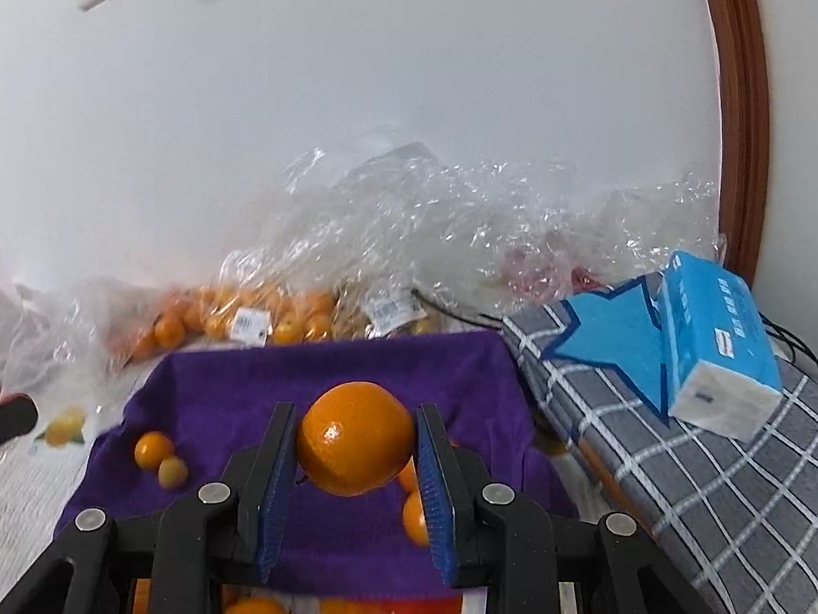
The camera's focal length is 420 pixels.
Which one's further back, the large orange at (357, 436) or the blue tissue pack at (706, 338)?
The blue tissue pack.

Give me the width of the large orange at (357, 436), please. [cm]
3.2 centimetres.

